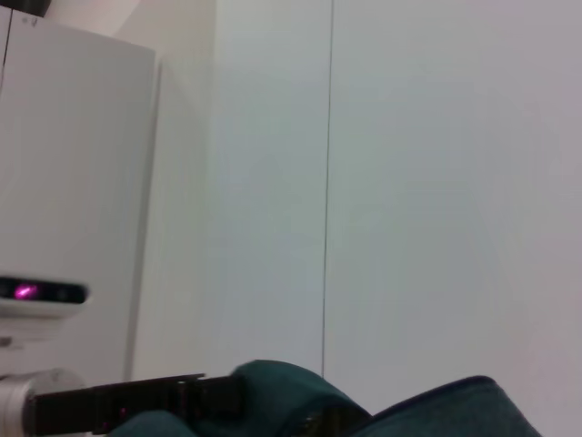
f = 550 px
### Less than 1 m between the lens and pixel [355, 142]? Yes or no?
yes

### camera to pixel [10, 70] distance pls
1.27 m

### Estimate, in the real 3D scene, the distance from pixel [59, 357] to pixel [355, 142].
0.93 m

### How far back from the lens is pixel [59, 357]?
1.28 m

